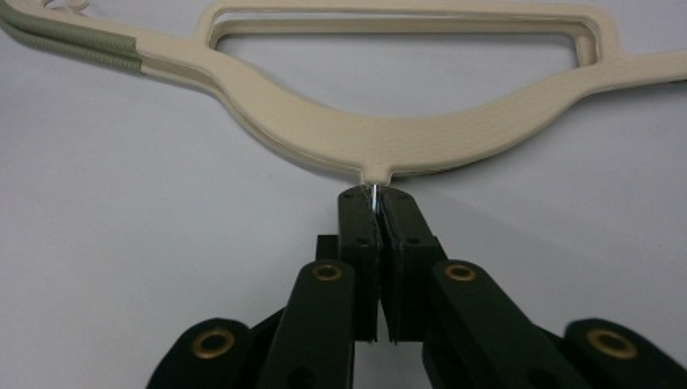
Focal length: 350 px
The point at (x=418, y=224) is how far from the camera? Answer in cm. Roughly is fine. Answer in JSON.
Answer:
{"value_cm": 8}
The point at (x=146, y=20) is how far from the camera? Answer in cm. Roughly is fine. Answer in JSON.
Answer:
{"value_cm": 16}
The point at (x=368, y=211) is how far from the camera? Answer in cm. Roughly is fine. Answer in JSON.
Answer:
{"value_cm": 9}
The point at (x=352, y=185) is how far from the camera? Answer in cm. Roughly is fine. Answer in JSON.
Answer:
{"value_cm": 11}
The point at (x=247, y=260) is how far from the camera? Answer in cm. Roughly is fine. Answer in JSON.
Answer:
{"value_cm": 11}
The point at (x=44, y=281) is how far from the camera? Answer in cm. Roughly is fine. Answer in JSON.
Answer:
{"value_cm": 12}
